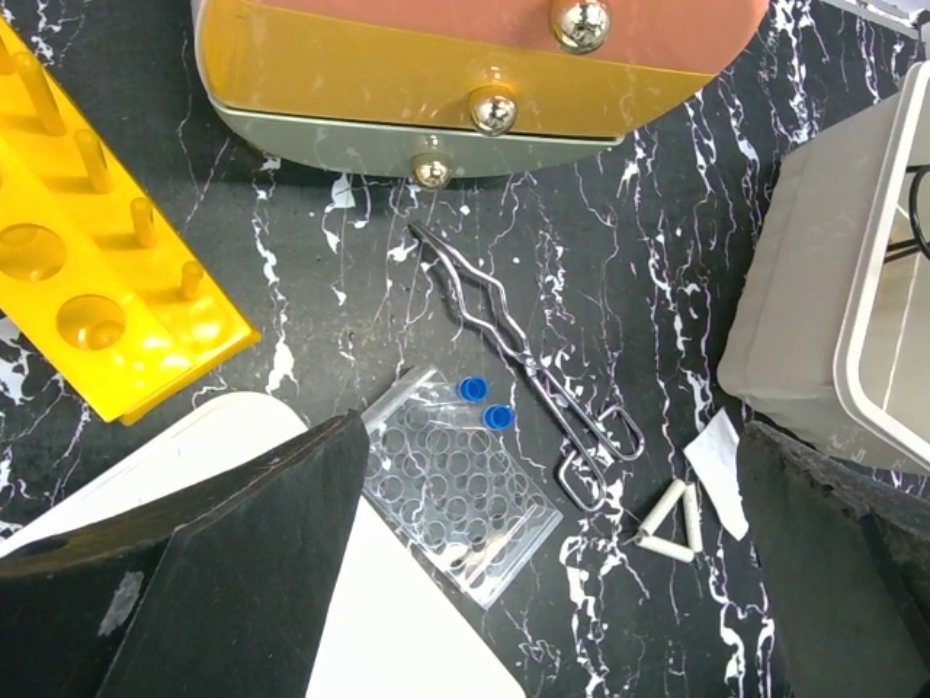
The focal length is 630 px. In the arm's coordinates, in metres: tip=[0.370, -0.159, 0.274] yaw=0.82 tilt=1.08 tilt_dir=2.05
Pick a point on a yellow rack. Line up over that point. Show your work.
Yellow rack: at (69, 247)
Going straight down, the gripper lands at: (319, 422)
Offset right in the picture ≈ -0.114 m
Offset up in the picture ≈ 0.066 m
Picture right, in the arm's axes = (cos(yaw), sin(yaw)) = (cos(0.82), sin(0.82)) = (0.682, 0.731)
Picture up, in the arm's axes = (-sin(yaw), cos(yaw)) = (-0.731, 0.682)
Move = offset right * picture right + offset up * picture up = -0.114 * (0.682, 0.731) + 0.066 * (-0.731, 0.682) = (-0.126, -0.038) m
New position = tip + move = (0.370, -0.159) + (-0.126, -0.038) = (0.244, -0.197) m
Distance to move = sqrt((-0.126)^2 + (-0.038)^2) = 0.132 m
Lined up before moving (within 0.02 m)? 0.132 >= 0.02, so no
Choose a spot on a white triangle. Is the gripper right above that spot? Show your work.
White triangle: at (674, 524)
Going straight down, the gripper lands at: (319, 422)
Offset right in the picture ≈ 0.271 m
Offset up in the picture ≈ -0.079 m
Picture right, in the arm's axes = (cos(yaw), sin(yaw)) = (cos(0.82), sin(0.82)) = (0.682, 0.731)
Picture up, in the arm's axes = (-sin(yaw), cos(yaw)) = (-0.731, 0.682)
Move = offset right * picture right + offset up * picture up = 0.271 * (0.682, 0.731) + (-0.079) * (-0.731, 0.682) = (0.243, 0.144) m
New position = tip + move = (0.370, -0.159) + (0.243, 0.144) = (0.613, -0.015) m
Distance to move = sqrt(0.243^2 + 0.144^2) = 0.282 m
Lined up (within 0.02 m)? 0.282 >= 0.02, so no
